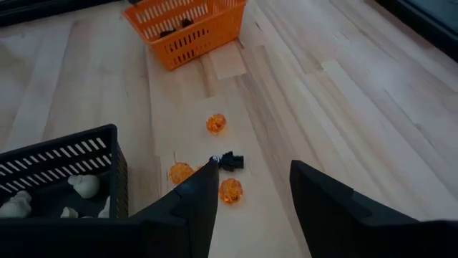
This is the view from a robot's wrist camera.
Question: Does the orange ball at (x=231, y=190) have to move farther from or closer to the camera to get to the orange bin at (x=154, y=16)?
Answer: Farther.

Question: Which direction, right or left, gets the orange ball over to the orange bin at (x=154, y=16)?
Answer: Left.

Question: Based on this camera view, which vertical direction (up or down) moves the gripper toward the orange bin at (x=154, y=16)?
Answer: Up.

